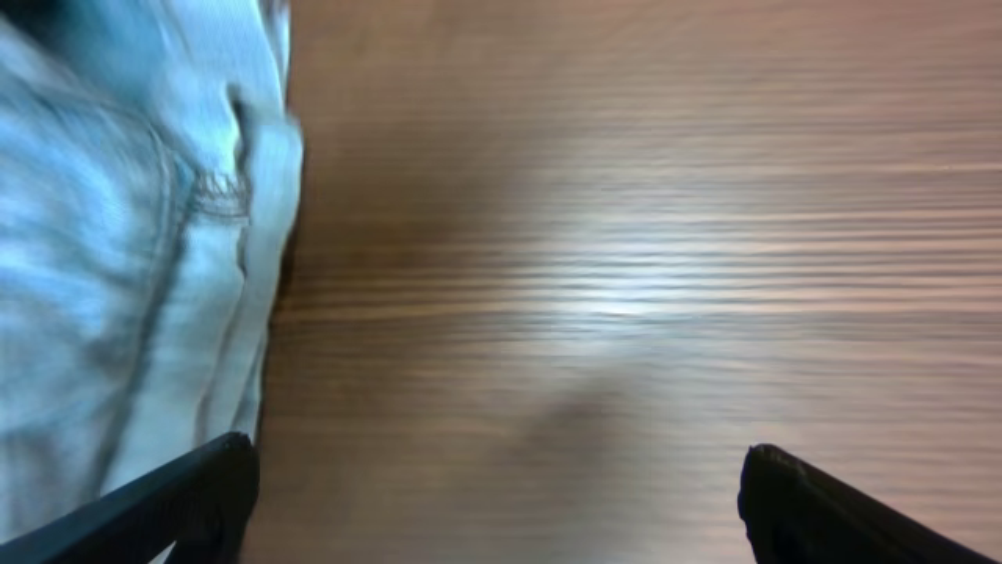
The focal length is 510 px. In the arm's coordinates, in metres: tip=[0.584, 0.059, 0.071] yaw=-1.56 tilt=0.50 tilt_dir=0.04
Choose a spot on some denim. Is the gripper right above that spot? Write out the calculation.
Denim: pixel (151, 140)
Spot straight below the gripper: (502, 399)
Error right in the image ≈ -0.093 m
Error up in the image ≈ 0.073 m
Image right, in the arm's axes = (cos(yaw), sin(yaw)) = (cos(-1.56), sin(-1.56)) = (0.011, -1.000)
Image up, in the arm's axes = (-sin(yaw), cos(yaw)) = (1.000, 0.011)
Move = error right × image right + error up × image up = -0.093 × (0.011, -1.000) + 0.073 × (1.000, 0.011) = (0.072, 0.094) m
New position = tip + move = (0.584, 0.059) + (0.072, 0.094) = (0.656, 0.153) m
Distance to move = √(0.072² + 0.094²) = 0.118 m
Lined up (within 0.02 m)? 0.118 ≥ 0.02, so no
